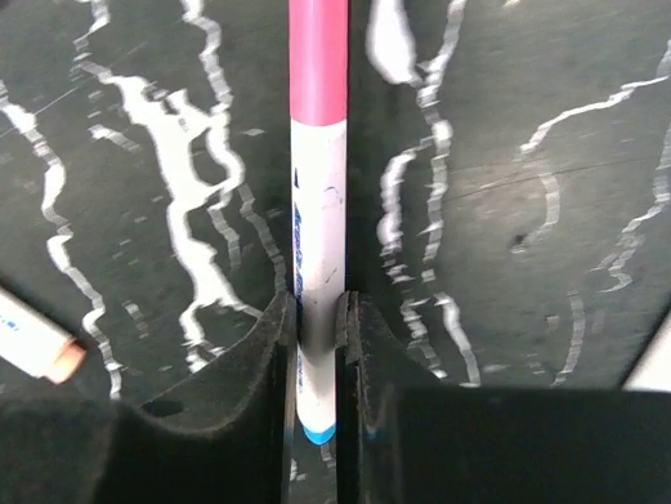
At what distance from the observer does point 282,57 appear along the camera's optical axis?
0.412 feet

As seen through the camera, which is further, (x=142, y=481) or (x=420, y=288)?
(x=420, y=288)

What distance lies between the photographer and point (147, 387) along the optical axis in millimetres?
172

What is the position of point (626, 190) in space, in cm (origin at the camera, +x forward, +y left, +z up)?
(13.1, -7.0, 1.5)

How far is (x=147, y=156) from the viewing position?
0.139 m

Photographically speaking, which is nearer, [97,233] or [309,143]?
[309,143]

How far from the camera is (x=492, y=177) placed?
0.435ft

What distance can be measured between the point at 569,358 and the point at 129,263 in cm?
12.4

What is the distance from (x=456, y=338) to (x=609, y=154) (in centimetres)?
6.2

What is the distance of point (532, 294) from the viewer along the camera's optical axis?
0.477 feet

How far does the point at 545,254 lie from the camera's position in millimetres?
140

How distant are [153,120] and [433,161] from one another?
0.223 feet

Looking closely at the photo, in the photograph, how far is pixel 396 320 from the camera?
0.502 feet

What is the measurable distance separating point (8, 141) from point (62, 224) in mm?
24

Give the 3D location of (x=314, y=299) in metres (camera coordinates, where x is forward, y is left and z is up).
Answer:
(0.138, 0.005, -0.012)

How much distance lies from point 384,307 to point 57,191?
0.091 metres

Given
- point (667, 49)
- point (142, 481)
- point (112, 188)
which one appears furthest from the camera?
point (112, 188)

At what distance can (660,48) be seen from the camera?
0.116 metres

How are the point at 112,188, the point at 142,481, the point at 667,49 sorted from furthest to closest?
1. the point at 112,188
2. the point at 667,49
3. the point at 142,481

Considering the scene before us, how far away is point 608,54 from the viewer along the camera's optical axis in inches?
4.65

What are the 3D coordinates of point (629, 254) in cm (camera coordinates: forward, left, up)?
(13.8, -7.4, -0.1)

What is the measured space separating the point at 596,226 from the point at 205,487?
0.117 metres

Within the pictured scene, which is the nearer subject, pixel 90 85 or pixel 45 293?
pixel 90 85
